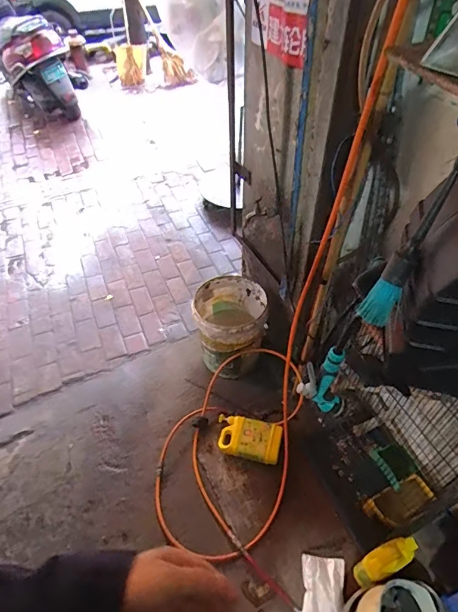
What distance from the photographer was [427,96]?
90.2cm

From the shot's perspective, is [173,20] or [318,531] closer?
[318,531]

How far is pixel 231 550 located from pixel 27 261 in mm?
1863

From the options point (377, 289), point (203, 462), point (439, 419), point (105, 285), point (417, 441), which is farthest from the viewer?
point (105, 285)

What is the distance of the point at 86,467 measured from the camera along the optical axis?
58.77 inches

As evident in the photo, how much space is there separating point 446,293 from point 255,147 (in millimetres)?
1019

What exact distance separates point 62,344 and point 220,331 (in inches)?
33.38

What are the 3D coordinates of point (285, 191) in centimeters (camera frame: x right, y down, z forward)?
(17.8, -36.0, 126.2)

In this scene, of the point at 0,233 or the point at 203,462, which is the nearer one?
the point at 203,462

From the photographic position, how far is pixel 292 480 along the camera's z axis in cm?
146.1

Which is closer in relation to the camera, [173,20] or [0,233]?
[173,20]

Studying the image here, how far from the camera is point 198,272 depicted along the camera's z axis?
7.166 ft

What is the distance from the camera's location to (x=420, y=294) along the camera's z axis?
1.665 feet

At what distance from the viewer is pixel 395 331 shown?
58.3cm

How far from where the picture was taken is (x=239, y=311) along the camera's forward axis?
1.757 meters

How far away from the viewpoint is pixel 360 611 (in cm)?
105.8

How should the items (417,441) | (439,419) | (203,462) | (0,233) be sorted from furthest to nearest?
(0,233), (203,462), (417,441), (439,419)

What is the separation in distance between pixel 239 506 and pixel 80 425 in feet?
2.283

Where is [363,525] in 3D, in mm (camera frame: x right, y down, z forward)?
(442, 725, 1315)

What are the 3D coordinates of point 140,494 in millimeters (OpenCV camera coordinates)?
(-318, 677, 1442)

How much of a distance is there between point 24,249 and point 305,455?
1.905 m

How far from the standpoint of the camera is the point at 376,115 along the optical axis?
93.0 centimetres

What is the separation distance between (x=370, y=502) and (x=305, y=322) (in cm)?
63.9
